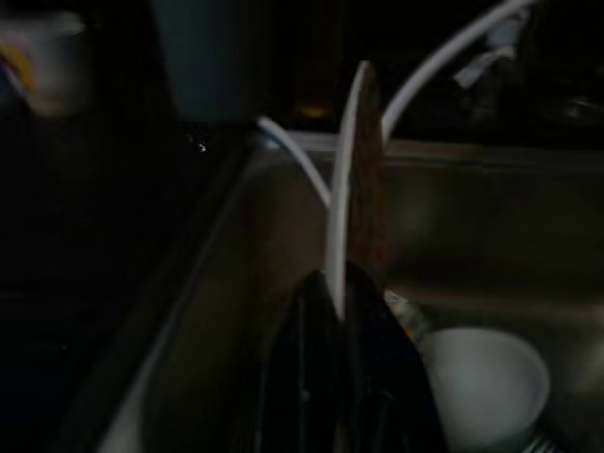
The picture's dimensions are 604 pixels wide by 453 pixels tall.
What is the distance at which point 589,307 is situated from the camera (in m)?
0.45

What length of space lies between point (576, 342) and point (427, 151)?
29.0cm

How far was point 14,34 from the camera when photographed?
36.6 centimetres

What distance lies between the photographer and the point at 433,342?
38.9cm

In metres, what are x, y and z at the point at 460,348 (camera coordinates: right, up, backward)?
(0.157, -0.129, -0.380)

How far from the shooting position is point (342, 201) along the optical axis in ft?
0.31

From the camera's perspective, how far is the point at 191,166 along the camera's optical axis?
33.7cm

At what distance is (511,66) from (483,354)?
0.29 meters

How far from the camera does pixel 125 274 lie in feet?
0.70

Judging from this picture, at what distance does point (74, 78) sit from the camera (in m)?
0.40

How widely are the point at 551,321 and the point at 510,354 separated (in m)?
0.14

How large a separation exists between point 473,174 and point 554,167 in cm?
7.9

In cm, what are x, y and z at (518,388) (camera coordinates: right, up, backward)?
(19.4, -15.2, -34.2)

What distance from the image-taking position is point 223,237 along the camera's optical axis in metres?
0.32

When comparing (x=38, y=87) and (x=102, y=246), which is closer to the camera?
(x=102, y=246)

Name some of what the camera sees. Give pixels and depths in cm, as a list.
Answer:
- white bowl (485, 381): 35.5 cm

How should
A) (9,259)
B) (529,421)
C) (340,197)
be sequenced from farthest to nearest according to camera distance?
(529,421) > (9,259) > (340,197)

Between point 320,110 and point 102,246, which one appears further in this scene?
point 320,110
